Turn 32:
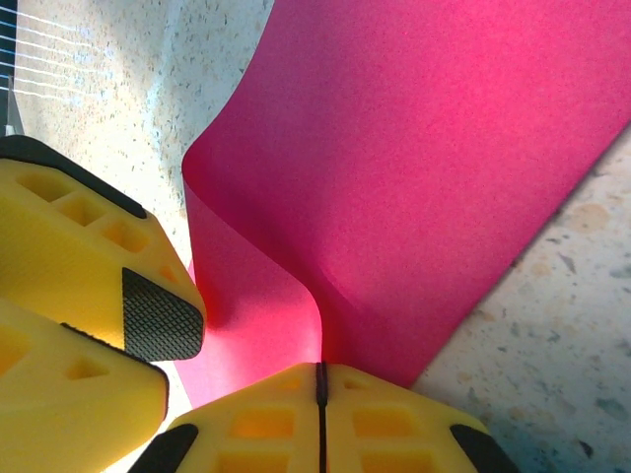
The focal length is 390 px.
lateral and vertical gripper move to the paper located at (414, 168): 18 mm right and 51 mm up
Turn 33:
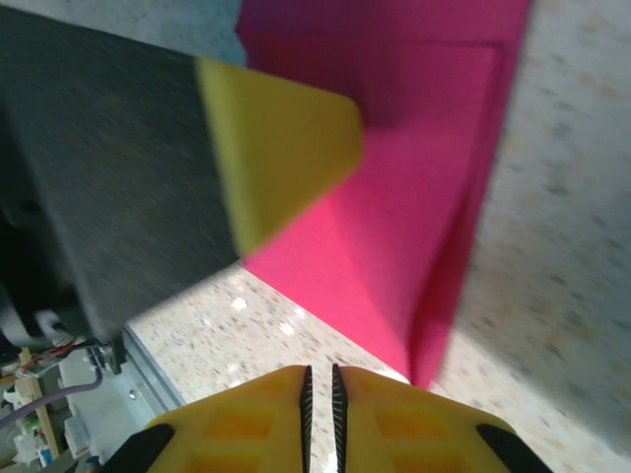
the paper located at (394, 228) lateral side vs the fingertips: right
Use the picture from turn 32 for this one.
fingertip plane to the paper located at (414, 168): 8 mm
